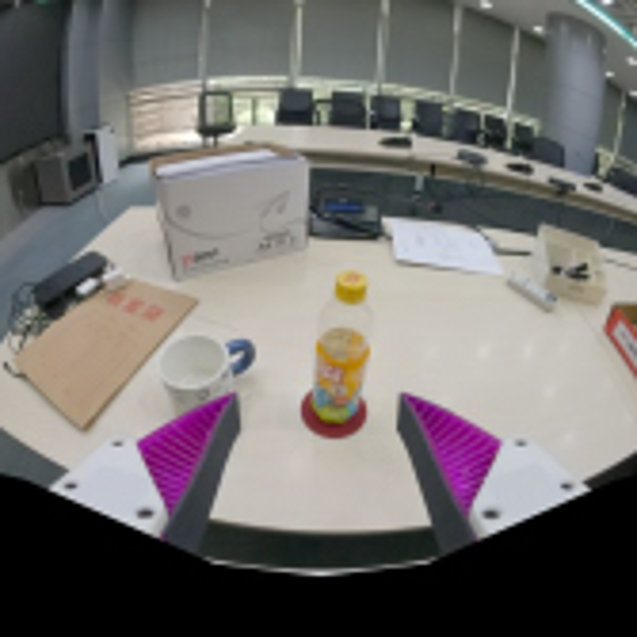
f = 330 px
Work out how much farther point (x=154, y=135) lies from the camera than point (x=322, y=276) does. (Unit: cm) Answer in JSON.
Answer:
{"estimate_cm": 354.5}
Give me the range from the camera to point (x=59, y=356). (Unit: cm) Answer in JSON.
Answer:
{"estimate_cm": 44.6}
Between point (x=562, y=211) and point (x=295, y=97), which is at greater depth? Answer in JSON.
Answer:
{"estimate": "point (x=295, y=97)"}
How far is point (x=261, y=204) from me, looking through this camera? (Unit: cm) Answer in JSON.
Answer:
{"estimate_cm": 64.9}
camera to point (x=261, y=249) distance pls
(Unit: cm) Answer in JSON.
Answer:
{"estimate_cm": 72.1}
